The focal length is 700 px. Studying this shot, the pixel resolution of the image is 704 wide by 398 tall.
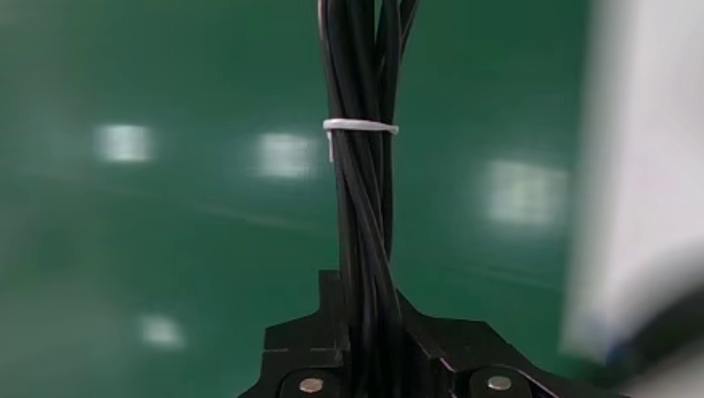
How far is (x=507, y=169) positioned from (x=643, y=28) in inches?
4.40

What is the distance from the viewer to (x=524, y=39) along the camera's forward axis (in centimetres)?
43.2

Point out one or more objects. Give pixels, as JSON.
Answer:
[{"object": "tied cord", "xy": [364, 127]}]

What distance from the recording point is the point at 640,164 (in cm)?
39.7

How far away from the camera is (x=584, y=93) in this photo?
1.352ft

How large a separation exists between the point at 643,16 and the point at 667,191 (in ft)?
0.305

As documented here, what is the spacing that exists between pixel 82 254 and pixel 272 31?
0.487 meters

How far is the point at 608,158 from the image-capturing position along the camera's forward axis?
40.9 cm

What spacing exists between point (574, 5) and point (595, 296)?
0.168 meters

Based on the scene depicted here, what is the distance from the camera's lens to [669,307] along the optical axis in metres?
0.398

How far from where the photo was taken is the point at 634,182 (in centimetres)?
40.1

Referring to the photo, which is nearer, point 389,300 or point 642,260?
point 389,300

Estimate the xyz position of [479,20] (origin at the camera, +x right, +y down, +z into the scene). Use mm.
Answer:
(77, -108, 449)

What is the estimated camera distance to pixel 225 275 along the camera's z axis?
684 millimetres

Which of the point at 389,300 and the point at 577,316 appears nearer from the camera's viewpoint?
the point at 389,300

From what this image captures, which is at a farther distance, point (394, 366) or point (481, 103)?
point (481, 103)

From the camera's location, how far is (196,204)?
694mm

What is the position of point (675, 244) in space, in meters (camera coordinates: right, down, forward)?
(0.176, 0.026, 0.391)
